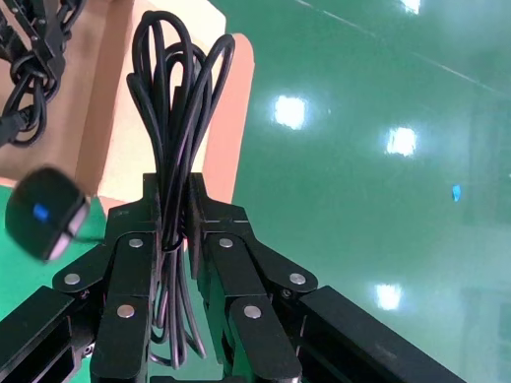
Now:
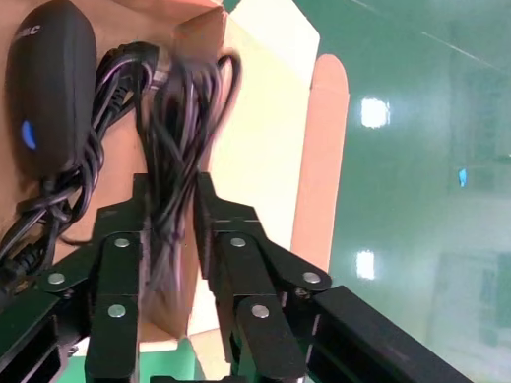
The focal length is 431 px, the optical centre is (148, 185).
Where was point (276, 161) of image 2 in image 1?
hidden
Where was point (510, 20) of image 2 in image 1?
[430, 25]
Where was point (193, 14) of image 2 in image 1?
out of view
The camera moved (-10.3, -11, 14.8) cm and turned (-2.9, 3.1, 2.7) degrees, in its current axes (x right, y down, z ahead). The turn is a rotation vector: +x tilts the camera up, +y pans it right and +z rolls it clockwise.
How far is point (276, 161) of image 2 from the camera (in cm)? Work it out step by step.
In image 1: hidden, so can't triangulate
Depth by eye ≈ 39.2 cm
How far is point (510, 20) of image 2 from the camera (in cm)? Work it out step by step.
In image 1: (430, 25)
Lens distortion: small
Without the rotation = (430, 25) rotated by (2.9, -3.1, -2.7) degrees = (395, -7)
Disparity in x = 395 − 510 = -115 px
Pixels from centre = 395 − 148 = 247 px
Depth = (focal length × move right − pixels from centre × move ahead) / disparity = (431 × (-10.3) − 247 × 14.8) / (-115) = (-4439.3 − 3655.6) / (-115) = -8094.9 / (-115) = 70.4 cm
